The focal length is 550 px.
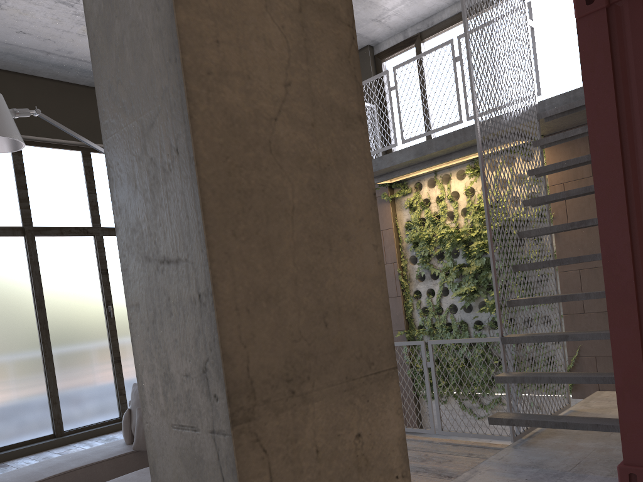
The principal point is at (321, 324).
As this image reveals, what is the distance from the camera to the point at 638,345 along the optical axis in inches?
126

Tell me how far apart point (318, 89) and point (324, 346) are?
1.90 feet

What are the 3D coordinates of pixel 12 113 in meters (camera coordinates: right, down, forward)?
(-2.44, -1.66, 4.36)

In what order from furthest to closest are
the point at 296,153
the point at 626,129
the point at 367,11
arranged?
the point at 367,11 > the point at 626,129 > the point at 296,153

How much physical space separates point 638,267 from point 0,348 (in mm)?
7366

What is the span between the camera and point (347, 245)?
1.28 meters

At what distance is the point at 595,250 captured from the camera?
20.2 ft

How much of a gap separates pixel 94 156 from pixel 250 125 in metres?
8.27

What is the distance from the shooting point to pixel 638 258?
10.4ft

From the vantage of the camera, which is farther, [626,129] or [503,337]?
[503,337]

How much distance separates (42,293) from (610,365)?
24.0 feet

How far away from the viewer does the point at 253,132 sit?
1.09 meters

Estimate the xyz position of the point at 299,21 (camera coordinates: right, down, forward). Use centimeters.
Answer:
(-5, -67, 121)

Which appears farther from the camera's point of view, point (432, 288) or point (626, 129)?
point (432, 288)

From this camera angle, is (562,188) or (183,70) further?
(562,188)

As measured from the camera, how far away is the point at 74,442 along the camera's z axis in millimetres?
7693

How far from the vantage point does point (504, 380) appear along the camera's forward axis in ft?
14.5

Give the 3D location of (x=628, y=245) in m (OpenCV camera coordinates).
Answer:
(1.77, -0.45, 3.17)

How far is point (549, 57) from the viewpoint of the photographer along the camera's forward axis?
21.1 feet

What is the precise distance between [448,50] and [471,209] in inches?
83.9

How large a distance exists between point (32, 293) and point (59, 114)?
2.58m

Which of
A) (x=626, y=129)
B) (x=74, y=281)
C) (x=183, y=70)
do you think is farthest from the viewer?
(x=74, y=281)

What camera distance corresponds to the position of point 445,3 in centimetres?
710
